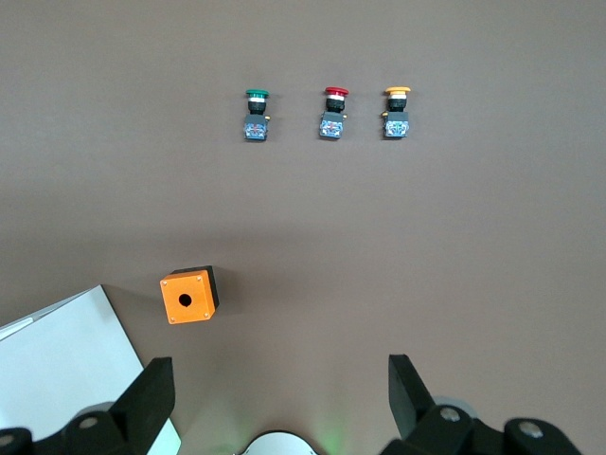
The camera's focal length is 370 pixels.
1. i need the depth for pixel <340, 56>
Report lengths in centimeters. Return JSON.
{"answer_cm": 59.8}
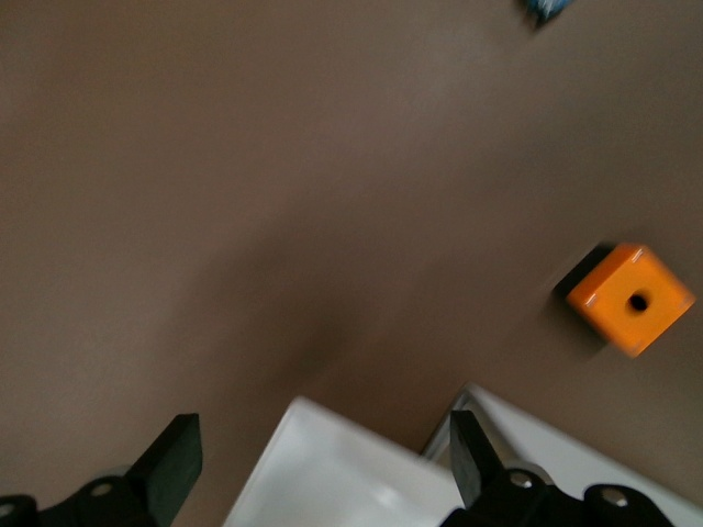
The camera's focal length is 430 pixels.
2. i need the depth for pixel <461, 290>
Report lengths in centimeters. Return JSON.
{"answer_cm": 46.0}
